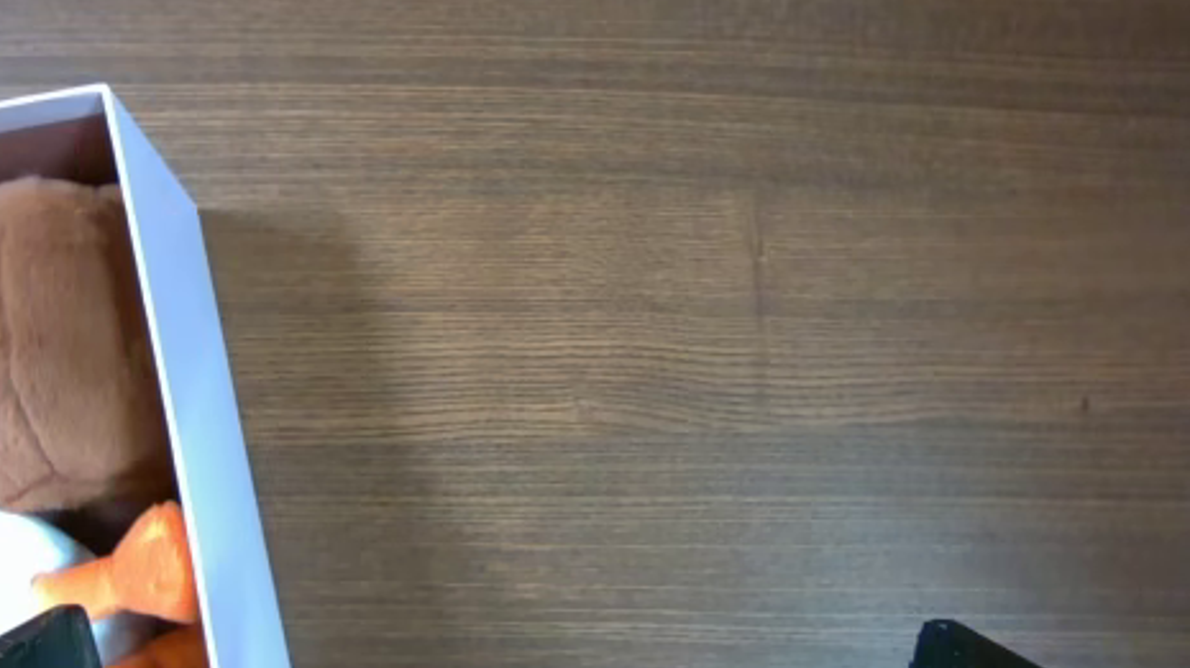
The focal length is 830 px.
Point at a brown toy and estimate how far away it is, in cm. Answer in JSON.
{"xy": [39, 305], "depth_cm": 23.3}
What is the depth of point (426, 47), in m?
0.36
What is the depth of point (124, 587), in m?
0.22
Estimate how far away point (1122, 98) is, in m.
0.38
